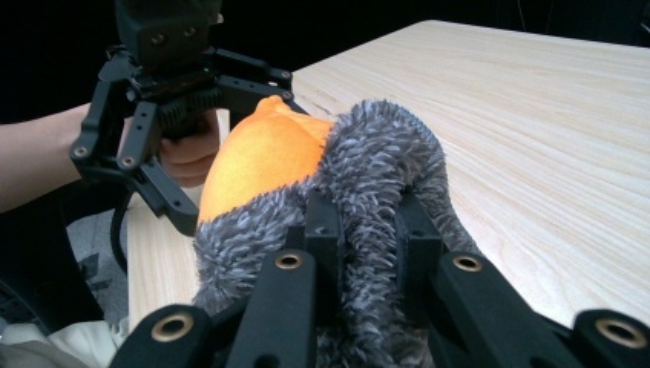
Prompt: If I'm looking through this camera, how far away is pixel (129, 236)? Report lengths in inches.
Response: 12.6 inches.

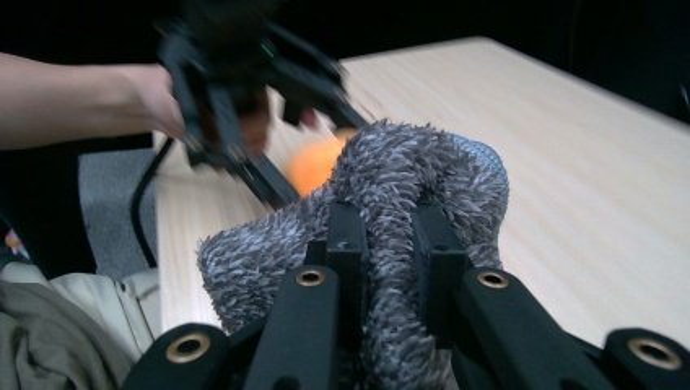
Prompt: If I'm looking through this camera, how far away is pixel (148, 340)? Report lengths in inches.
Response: 13.0 inches.

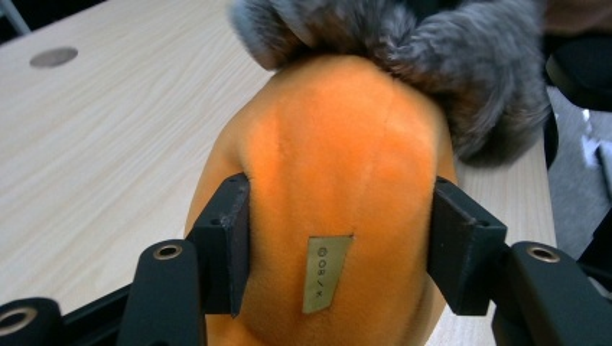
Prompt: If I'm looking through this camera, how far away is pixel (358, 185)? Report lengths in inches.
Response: 3.2 inches.

